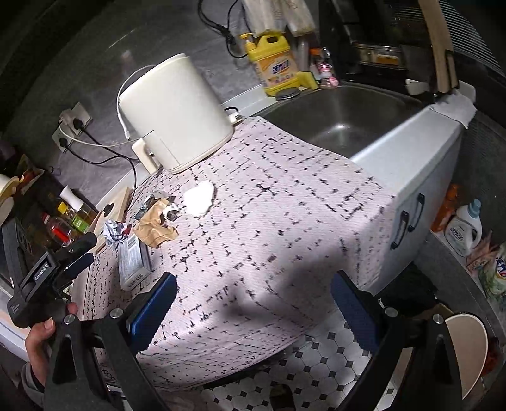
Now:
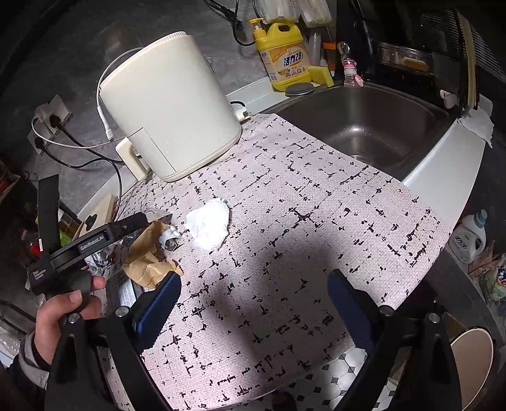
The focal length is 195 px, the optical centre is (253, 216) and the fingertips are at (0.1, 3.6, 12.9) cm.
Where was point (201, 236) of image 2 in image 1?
[192, 207]
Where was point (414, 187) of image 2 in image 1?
[360, 162]
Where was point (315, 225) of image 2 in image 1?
[272, 194]
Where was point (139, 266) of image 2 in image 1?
[145, 228]
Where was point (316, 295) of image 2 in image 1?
[265, 240]
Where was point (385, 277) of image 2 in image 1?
[321, 227]
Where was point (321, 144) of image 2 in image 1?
[291, 137]
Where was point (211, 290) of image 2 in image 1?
[195, 243]
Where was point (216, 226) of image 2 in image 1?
[203, 199]
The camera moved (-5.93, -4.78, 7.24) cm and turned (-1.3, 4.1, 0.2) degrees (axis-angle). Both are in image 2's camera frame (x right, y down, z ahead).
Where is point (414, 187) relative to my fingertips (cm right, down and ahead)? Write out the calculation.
Match in image 1: (360, 162)
Lens distortion: too large to triangulate
Depth by eye ≈ 17.1 cm
Right of the camera ≈ 19.2 cm
Down from the camera ≈ -3.5 cm
From the fingertips = (right, down, depth) − fingertips = (19.2, -3.5, 17.1) − (0.1, 3.6, 12.9) = (19.1, -7.1, 4.2) cm
Between the fingers? no
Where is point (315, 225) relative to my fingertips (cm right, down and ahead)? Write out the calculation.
Match in image 1: (272, 194)
Lens distortion: small
Without the rotation = (272, 194) rotated by (1.3, -4.1, -0.2) degrees = (258, 190)
Parallax in x = 258 − 315 = -57 px
Pixels from centre = 258 − 253 = 5 px
Depth = (focal length × move right − pixels from centre × move ahead) / parallax = (195 × (-5.93) − 5 × 7.24) / (-57) = (-1156.35 − 36.2) / (-57) = -1192.55 / (-57) = 20.9 cm
Right of the camera ≈ 6.9 cm
Down from the camera ≈ 1.0 cm
From the fingertips = (right, down, depth) − fingertips = (6.9, 1.0, 20.9) − (0.1, 3.6, 12.9) = (6.8, -2.6, 8.0) cm
Between the fingers? no
